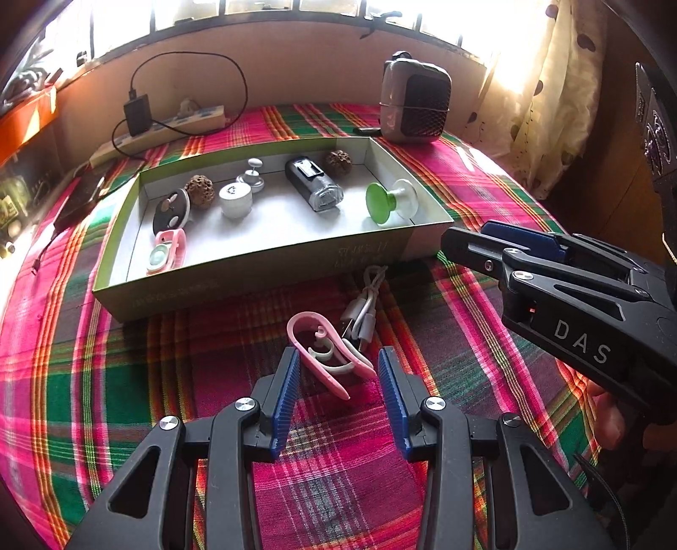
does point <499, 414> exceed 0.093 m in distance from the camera yep
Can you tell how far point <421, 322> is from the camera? ~0.158 m
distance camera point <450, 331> ~0.155 m
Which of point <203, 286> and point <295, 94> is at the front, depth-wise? point <203, 286>
